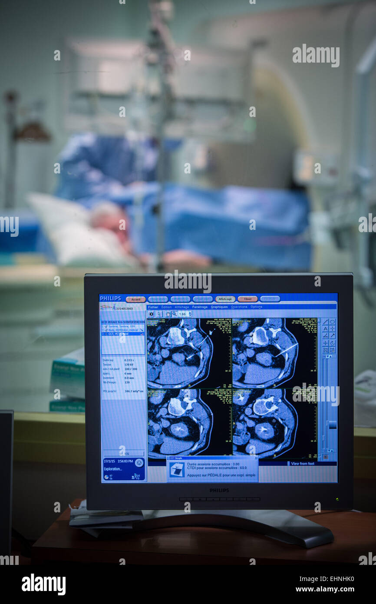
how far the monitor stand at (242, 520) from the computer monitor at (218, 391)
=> 23 cm
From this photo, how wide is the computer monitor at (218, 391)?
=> 38 cm
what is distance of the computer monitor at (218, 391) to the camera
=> 133 cm
